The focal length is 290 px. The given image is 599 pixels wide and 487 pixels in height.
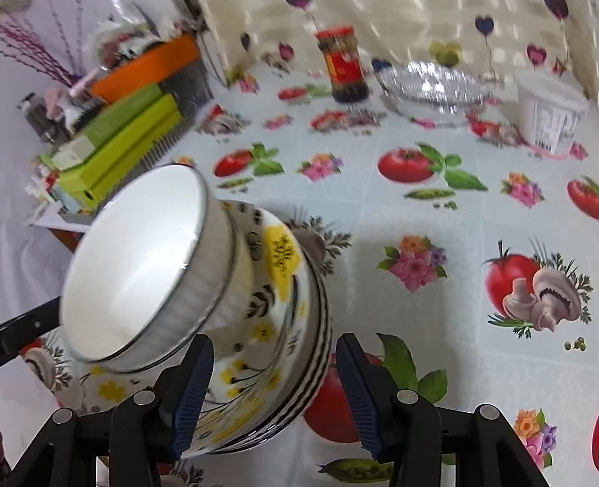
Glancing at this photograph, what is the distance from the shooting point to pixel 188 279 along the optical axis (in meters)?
0.10

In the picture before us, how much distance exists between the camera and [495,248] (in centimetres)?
21.8

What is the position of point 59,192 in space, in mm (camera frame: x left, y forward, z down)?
(525, 473, -127)

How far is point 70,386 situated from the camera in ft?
0.75

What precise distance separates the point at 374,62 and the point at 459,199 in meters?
0.44

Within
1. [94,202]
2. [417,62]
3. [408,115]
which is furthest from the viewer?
[417,62]

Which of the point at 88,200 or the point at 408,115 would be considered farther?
the point at 88,200

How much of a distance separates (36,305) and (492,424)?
129.0cm

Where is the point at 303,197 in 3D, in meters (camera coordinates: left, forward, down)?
(-0.005, 0.323, -0.051)

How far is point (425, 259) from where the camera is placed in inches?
9.11

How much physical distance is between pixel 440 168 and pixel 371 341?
216 mm

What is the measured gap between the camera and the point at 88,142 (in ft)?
1.30

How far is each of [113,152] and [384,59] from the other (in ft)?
1.88

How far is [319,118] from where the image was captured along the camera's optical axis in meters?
0.45

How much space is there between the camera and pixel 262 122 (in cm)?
49.2

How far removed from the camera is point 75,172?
16.24 inches

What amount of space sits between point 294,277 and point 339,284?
96mm

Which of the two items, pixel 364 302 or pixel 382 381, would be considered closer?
pixel 382 381

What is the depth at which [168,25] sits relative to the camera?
51.6 cm

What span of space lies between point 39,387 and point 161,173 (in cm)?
31.0

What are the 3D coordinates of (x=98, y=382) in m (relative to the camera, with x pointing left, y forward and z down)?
(0.136, 0.147, 0.094)

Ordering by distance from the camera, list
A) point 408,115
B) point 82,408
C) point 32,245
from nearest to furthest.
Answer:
1. point 82,408
2. point 408,115
3. point 32,245

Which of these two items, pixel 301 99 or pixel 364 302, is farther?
pixel 301 99
